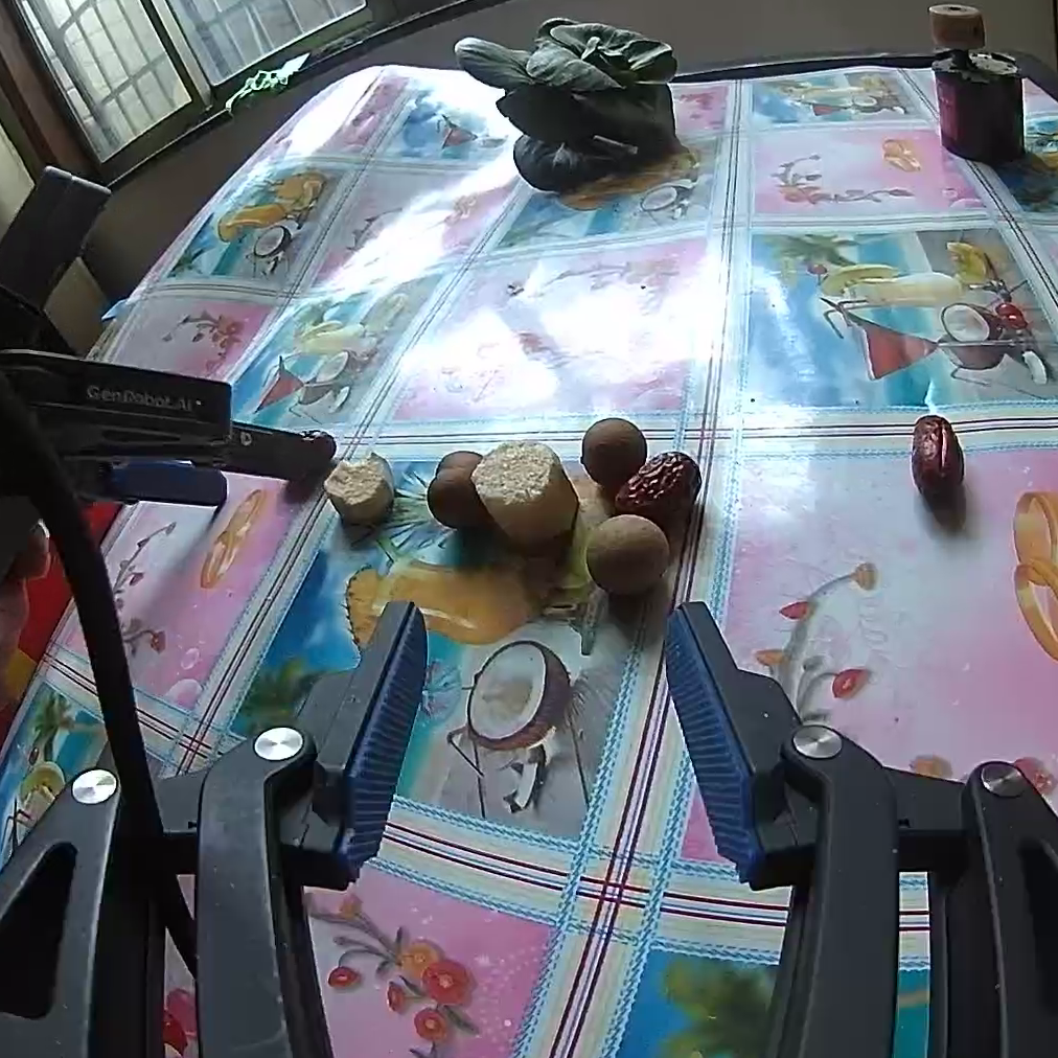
In image coordinates, must the dark purple jar move up or down to reach the smaller pale chunk?
down
What horizontal direction, left or right, takes the smaller pale chunk to the dark leafy vegetable in this picture?
right
Taking the dark leafy vegetable as the fixed target, in which direction, right or left, must the dark purple jar travel within the frame?
left
Would the robot find the smaller pale chunk too wide for its fingers, which open to 4 cm? (yes/no)
no
When the dark leafy vegetable is moved to the smaller pale chunk, is the motion up or down in the image?
down
What is the depth of the dark leafy vegetable relative to the smaller pale chunk, as seen from the camera: closer or farther?
farther
